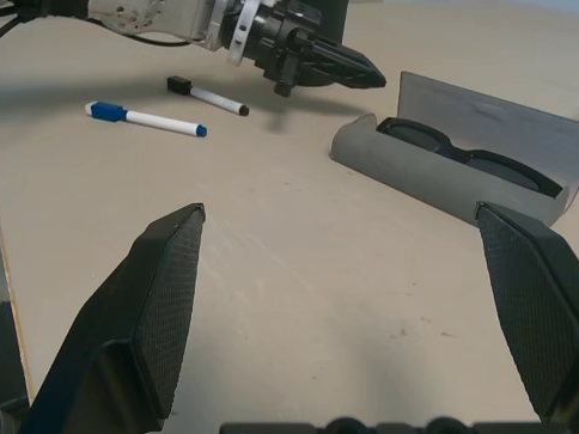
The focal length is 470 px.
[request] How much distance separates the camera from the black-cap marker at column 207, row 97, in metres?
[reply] 0.450 metres
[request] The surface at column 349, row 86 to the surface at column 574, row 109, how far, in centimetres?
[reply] 26.0 centimetres
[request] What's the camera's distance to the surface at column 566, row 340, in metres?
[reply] 0.082 metres
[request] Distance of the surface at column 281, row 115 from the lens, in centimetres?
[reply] 43.4 centimetres
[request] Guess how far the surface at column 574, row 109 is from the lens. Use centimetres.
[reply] 48.0 centimetres
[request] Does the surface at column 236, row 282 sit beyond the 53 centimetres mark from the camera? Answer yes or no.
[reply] no
